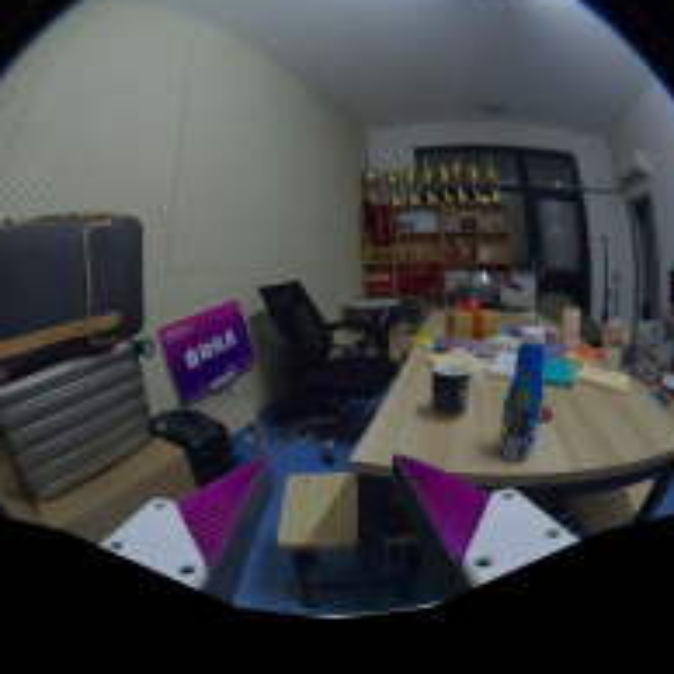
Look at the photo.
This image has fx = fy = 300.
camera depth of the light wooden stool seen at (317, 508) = 73 centimeters
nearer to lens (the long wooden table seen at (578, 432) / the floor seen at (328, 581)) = the long wooden table
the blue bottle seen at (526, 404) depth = 39 centimeters
